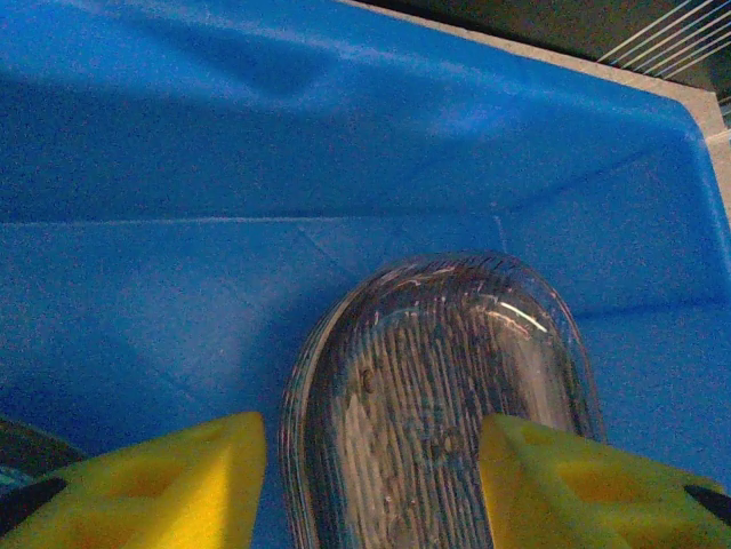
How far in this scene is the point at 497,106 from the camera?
115 millimetres

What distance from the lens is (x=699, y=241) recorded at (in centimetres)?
16.3

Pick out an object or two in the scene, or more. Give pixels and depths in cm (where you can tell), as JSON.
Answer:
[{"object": "ribbed glass plate", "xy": [440, 389]}, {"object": "bin floor", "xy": [160, 309], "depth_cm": 14.1}]

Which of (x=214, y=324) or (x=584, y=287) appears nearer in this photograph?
(x=214, y=324)

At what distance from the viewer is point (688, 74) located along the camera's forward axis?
0.407m

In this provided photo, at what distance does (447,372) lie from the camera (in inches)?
6.52

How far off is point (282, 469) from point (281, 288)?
62 millimetres

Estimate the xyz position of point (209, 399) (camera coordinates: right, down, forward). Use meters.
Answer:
(-0.050, 0.041, 0.143)

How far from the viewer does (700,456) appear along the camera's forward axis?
0.547 feet

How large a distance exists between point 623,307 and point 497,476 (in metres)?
0.135

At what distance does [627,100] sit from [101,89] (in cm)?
14.6

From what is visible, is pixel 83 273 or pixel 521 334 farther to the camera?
pixel 521 334

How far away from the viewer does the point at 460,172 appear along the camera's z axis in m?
0.155

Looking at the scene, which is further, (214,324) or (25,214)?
(214,324)

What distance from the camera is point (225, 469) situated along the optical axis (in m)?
0.070

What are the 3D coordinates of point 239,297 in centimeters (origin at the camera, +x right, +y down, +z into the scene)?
(-4.4, 0.8, 15.5)

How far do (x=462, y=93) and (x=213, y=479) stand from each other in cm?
9.5

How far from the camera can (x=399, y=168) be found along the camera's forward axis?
0.141 m
